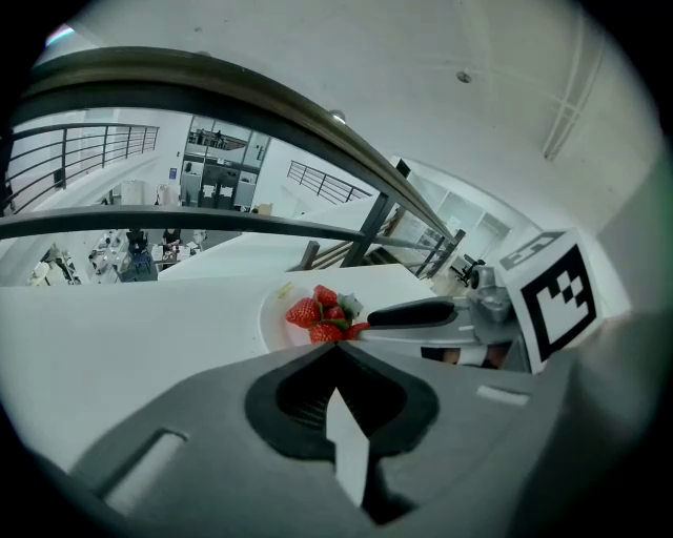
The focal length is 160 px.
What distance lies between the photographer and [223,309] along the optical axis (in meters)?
0.154

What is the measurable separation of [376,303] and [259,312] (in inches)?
8.18

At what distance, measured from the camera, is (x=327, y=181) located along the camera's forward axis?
5093 millimetres

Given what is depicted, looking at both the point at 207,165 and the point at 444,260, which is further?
the point at 207,165

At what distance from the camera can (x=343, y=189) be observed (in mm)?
4818

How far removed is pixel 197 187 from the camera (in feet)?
14.354

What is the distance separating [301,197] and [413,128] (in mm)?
4321

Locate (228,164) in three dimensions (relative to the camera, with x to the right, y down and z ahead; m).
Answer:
(-4.057, -3.841, 4.632)

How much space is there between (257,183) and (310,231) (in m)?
6.973

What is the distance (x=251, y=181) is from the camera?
216.87 inches

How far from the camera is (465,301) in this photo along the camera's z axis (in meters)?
0.127

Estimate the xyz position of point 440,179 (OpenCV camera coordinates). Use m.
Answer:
(3.114, -2.680, 3.977)

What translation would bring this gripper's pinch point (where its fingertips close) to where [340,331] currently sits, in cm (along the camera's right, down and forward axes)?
(-0.5, 1.4, 4.8)

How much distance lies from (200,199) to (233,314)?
7297 millimetres

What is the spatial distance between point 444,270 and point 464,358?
5495 mm

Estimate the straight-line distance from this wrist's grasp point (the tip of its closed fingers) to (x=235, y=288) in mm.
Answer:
160

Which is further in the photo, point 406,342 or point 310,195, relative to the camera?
point 310,195

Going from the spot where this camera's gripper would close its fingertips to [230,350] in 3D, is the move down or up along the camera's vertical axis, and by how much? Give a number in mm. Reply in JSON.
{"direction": "down", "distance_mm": 27}

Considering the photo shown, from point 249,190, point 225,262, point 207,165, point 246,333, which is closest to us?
point 246,333

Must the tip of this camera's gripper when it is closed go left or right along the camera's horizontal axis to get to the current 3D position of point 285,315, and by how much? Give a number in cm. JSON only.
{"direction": "left", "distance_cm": 6.6}

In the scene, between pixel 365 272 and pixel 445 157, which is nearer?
pixel 365 272

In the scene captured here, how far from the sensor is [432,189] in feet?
14.318

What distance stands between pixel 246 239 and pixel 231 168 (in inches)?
212.76

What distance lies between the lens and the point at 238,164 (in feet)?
15.882

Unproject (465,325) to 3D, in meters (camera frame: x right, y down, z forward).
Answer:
(0.097, 0.044, 0.098)

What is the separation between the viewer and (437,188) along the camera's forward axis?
426.6cm

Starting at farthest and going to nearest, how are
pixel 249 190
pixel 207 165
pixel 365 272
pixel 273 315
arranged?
pixel 249 190 → pixel 207 165 → pixel 365 272 → pixel 273 315
